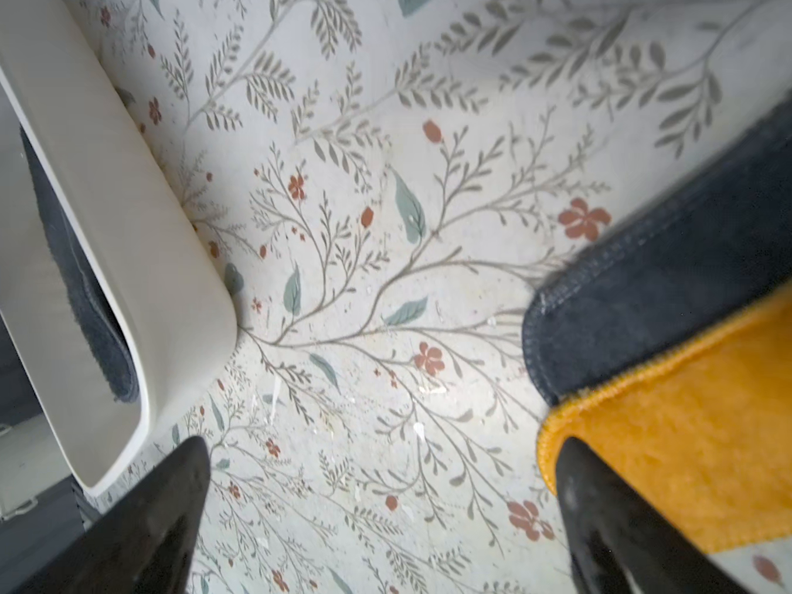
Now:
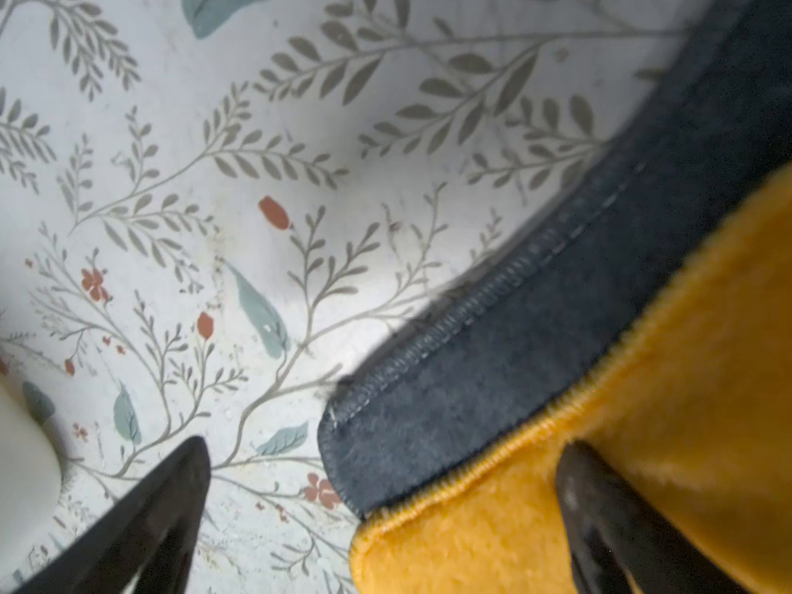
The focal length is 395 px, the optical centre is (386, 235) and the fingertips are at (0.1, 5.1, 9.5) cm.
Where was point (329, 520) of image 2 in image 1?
[430, 387]
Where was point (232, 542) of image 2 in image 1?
[349, 405]
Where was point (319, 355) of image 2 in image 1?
[446, 239]
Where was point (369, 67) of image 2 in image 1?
[512, 30]
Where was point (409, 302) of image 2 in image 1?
[519, 196]
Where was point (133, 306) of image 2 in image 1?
[319, 203]
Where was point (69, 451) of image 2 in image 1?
[244, 322]
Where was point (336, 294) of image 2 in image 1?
[466, 190]
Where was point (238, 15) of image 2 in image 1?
[433, 1]
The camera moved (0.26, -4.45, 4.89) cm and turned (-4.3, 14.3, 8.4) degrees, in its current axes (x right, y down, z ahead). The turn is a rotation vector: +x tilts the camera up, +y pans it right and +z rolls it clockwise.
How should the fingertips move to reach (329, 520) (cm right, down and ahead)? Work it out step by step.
Match in image 1: (430, 387)
Lens distortion: small
Corrected for the turn = (430, 387) rotated by (4.3, -14.3, -8.4) degrees = (350, 353)
Disparity in y = 353 - 520 = -167 px
Pixels from centre = 353 - 235 = 118 px
Depth = (focal length * move down - pixels from centre * move ahead) / disparity = (395 * (-4.45) - 118 * 4.89) / (-167) = (-1757.75 - 577.02) / (-167) = -2334.77 / (-167) = 14.0 cm
Right of the camera ≈ -2.0 cm
Down from the camera ≈ 9.4 cm
From the fingertips = (right, down, depth) - fingertips = (-2.0, 9.4, 14.0) - (0.1, 5.1, 9.5) = (-2.1, 4.3, 4.5) cm
Is that point where the fingertips would close? no
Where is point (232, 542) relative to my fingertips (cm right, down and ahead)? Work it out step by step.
Match in image 1: (349, 405)
Lens distortion: small
Corrected for the turn = (349, 405) rotated by (4.3, -14.3, -8.4) degrees = (272, 389)
Disparity in y = 389 - 542 = -153 px
Pixels from centre = 389 - 235 = 154 px
Depth = (focal length * move down - pixels from centre * move ahead) / disparity = (395 * (-4.45) - 154 * 4.89) / (-153) = (-1757.75 - 753.06) / (-153) = -2510.81 / (-153) = 16.4 cm
Right of the camera ≈ -6.4 cm
Down from the camera ≈ 11.9 cm
From the fingertips = (right, down, depth) - fingertips = (-6.4, 11.9, 16.4) - (0.1, 5.1, 9.5) = (-6.5, 6.8, 6.9) cm
Is that point where the fingertips would close? no
